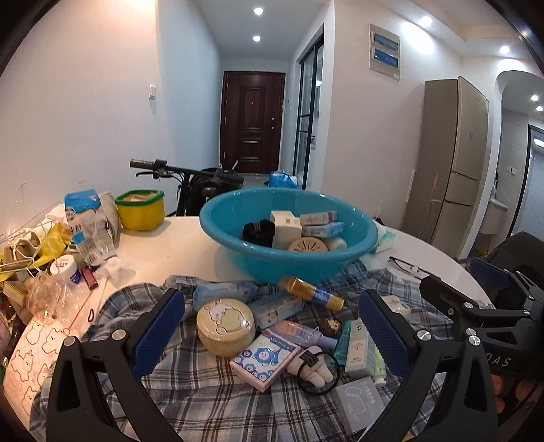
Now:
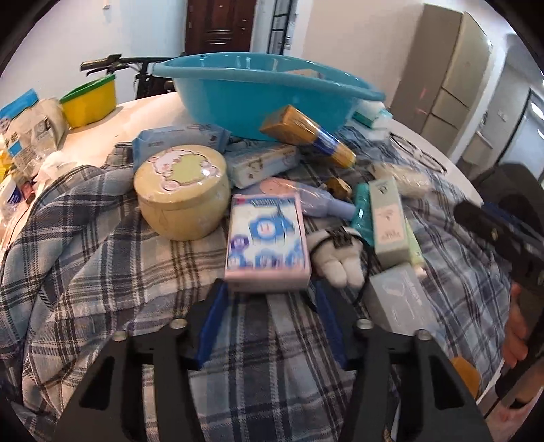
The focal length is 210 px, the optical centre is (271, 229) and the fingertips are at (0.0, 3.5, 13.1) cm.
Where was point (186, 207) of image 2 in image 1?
[229, 343]
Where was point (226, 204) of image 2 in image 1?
[252, 340]
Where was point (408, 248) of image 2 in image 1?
[366, 368]
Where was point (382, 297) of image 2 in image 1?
[342, 398]
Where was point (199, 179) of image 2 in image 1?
[238, 329]
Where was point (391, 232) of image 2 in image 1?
[356, 358]
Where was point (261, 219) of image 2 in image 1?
[264, 349]
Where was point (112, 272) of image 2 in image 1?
[178, 368]
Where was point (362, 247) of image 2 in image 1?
[333, 367]
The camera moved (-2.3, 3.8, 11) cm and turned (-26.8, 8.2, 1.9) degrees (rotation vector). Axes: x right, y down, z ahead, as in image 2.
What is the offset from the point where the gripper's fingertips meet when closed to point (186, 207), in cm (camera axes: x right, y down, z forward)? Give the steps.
Match in image 1: (229, 343)
Lens distortion: too large to triangulate
Depth ≈ 12.1 cm
Right of the camera ≈ -5.3 cm
Down from the camera ≈ -1.4 cm
Offset = (right, down, depth) - fingertips = (-5.3, -1.4, 12.1) - (0.0, 3.5, 13.1) = (-5.3, -4.9, -1.0) cm
If I closed now, would that point be between the fingertips? no
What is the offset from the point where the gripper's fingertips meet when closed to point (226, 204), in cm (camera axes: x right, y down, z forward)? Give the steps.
Match in image 1: (252, 340)
Lens distortion: too large to triangulate
Depth ≈ 15.0 cm
Right of the camera = (x - centre x) × depth / focal length = (226 - 271) × 15.0 / 210 = -3.2 cm
Down from the camera = (y - centre y) × depth / focal length = (204 - 229) × 15.0 / 210 = -1.8 cm
Offset = (right, down, depth) - fingertips = (-3.2, -1.8, 15.0) - (0.0, 3.5, 13.1) = (-3.2, -5.3, 1.9) cm
If I closed now, would that point be between the fingertips? no
